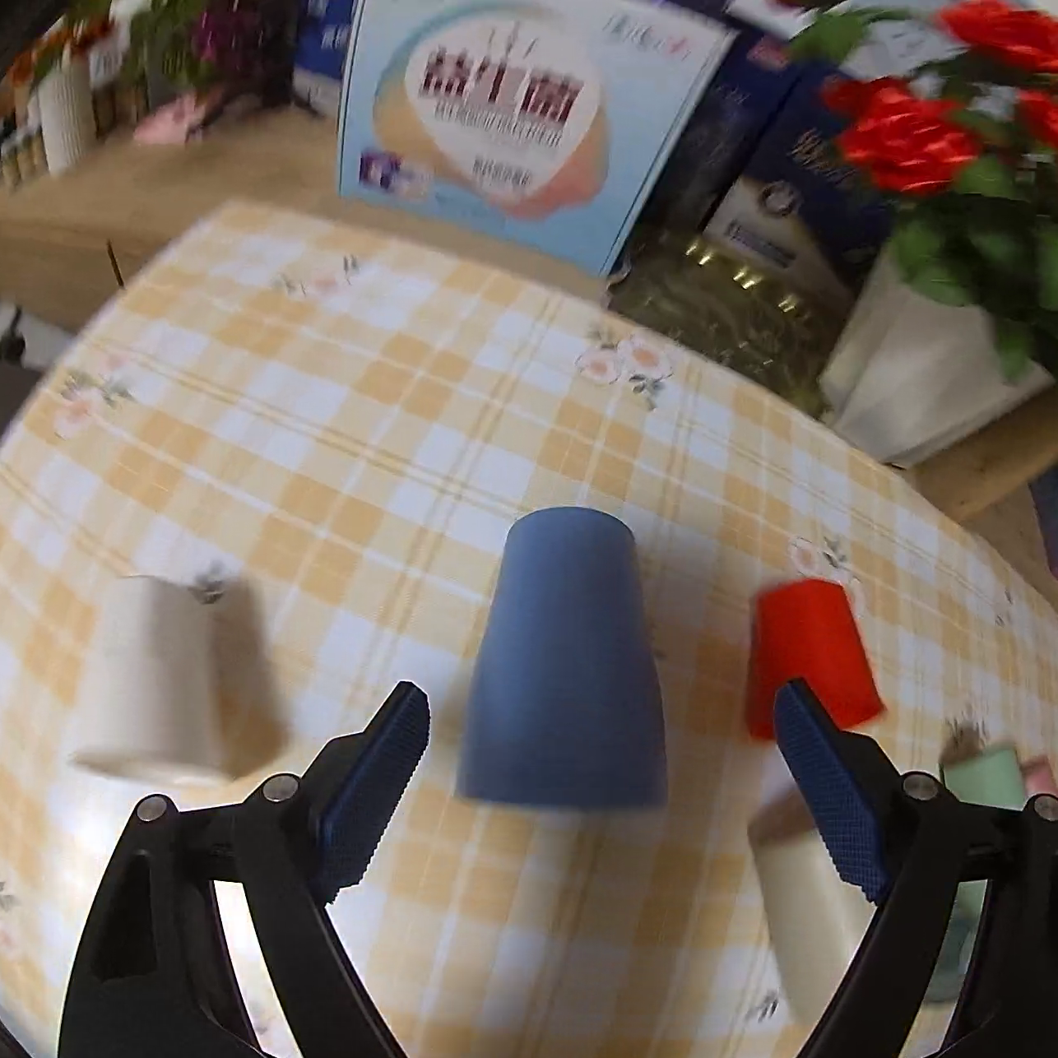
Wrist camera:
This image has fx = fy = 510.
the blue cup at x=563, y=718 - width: 58 millimeters
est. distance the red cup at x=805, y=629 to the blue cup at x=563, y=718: 124 millimeters
